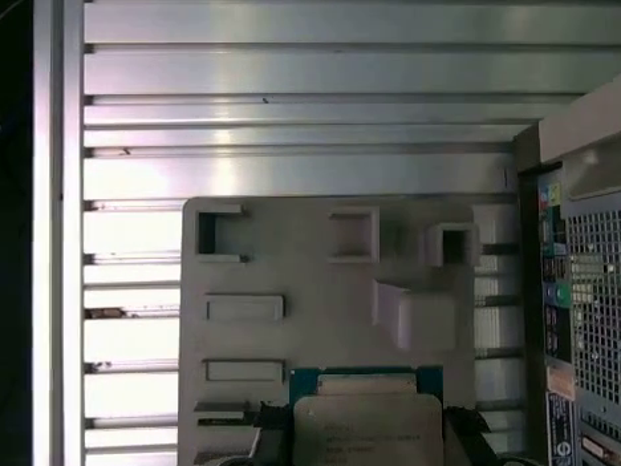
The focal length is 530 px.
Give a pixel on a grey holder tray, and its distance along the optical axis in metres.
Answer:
(311, 246), 0.390 metres

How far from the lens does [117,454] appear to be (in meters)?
0.390

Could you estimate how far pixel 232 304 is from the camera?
37.6 cm

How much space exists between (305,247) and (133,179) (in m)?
0.138

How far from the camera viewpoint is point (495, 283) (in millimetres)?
399

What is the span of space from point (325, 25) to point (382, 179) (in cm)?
12.8

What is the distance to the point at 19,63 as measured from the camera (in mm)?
1221

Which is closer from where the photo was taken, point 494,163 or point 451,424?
point 451,424

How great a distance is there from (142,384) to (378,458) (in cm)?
28.6

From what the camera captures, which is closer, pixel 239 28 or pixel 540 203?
pixel 540 203

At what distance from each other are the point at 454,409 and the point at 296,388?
46mm

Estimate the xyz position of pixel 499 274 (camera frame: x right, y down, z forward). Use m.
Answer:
(0.146, 0.032, 0.399)

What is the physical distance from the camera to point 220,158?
1.309ft

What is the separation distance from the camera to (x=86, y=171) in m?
0.398

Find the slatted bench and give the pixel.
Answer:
[311,33]

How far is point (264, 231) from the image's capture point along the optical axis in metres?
0.391

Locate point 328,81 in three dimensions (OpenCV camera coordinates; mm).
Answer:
(14, -116, 404)

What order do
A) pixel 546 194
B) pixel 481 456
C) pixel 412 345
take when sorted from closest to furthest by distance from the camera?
pixel 481 456, pixel 412 345, pixel 546 194

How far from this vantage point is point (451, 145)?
1.330ft
